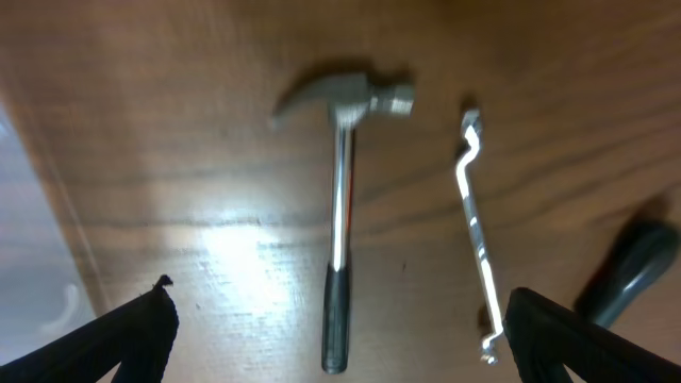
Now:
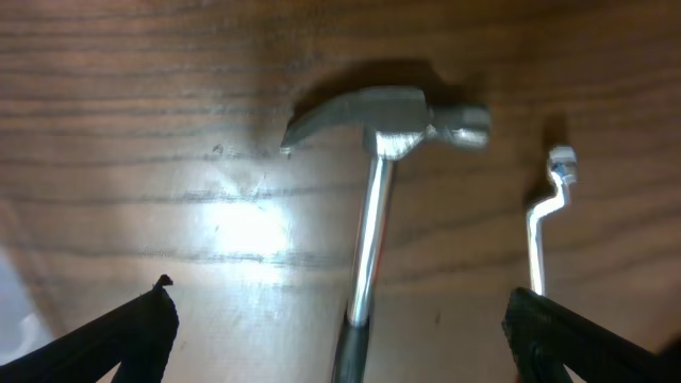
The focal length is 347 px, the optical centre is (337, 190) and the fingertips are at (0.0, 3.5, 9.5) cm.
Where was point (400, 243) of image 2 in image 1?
[365, 199]
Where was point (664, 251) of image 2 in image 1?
[567, 194]
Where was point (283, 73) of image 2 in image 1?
[268, 72]
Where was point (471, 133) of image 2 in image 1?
[401, 102]
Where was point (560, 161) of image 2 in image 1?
[470, 119]
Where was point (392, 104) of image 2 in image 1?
[344, 86]
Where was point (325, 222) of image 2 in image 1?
[307, 186]
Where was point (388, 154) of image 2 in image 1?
[346, 125]
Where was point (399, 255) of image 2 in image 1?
[366, 210]
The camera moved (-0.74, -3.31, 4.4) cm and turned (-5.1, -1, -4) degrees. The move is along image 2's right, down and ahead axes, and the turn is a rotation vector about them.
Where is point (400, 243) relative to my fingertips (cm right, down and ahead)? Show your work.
In image 1: (365, 199)
Lens distortion: small
With the camera's turn undone = (365, 199) rotated by (5.1, 1, 4) degrees = (372, 170)
Parallax in y = 170 − 243 = -73 px
Pixels from centre = 170 − 190 = -20 px
Depth = (focal length × move down − pixels from centre × move ahead) ÷ parallax = (347 × (-3.31) − (-20) × 4.4) ÷ (-73) = (-1148.57 − (-88)) ÷ (-73) = -1060.57 ÷ (-73) = 14.5 cm
Right of the camera = (x − centre x) × depth ÷ focal length = (400 − 337) × 14.5 ÷ 347 = 2.6 cm
Down from the camera = (y − centre y) × depth ÷ focal length = (243 − 190) × 14.5 ÷ 347 = 2.2 cm
From the fingertips = (right, down, depth) − fingertips = (2.6, 2.2, 14.5) − (0.0, 3.5, 9.5) = (2.6, -1.3, 5.0) cm
Between the fingers? no
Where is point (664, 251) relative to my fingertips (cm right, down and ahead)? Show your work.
In image 1: (567, 194)
Lens distortion: small
With the camera's turn undone = (567, 194) rotated by (5.1, 1, 4) degrees = (576, 179)
Parallax in x = 576 − 664 = -88 px
Pixels from centre = 576 − 337 = 239 px
Depth = (focal length × move right − pixels from centre × move ahead) ÷ parallax = (347 × (-0.74) − 239 × 4.4) ÷ (-88) = (-256.78 − 1051.6) ÷ (-88) = -1308.38 ÷ (-88) = 14.9 cm
Right of the camera ≈ 14.2 cm
Down from the camera ≈ 2.7 cm
From the fingertips = (right, down, depth) − fingertips = (14.2, 2.7, 14.9) − (0.0, 3.5, 9.5) = (14.2, -0.8, 5.4) cm
Between the fingers? no
